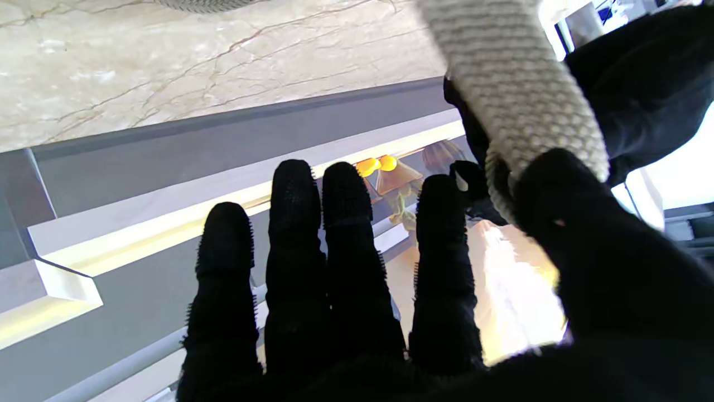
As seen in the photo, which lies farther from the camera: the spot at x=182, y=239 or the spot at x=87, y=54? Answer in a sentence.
Between the spot at x=182, y=239 and the spot at x=87, y=54, the more distant from the lens is the spot at x=182, y=239.

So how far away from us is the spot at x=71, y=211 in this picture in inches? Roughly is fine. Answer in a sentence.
From the lens, the spot at x=71, y=211 is about 12 inches away.

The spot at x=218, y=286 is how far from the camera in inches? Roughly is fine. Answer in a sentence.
The camera is separated from the spot at x=218, y=286 by 4 inches.

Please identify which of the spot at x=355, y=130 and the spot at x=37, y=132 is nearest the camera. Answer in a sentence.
Of the spot at x=355, y=130 and the spot at x=37, y=132, the camera is closer to the spot at x=37, y=132.

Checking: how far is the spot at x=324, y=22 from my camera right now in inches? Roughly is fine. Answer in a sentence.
The camera is separated from the spot at x=324, y=22 by 13 inches.

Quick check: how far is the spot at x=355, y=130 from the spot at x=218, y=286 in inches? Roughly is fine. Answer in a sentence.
The distance separating the spot at x=355, y=130 and the spot at x=218, y=286 is roughly 19 inches.

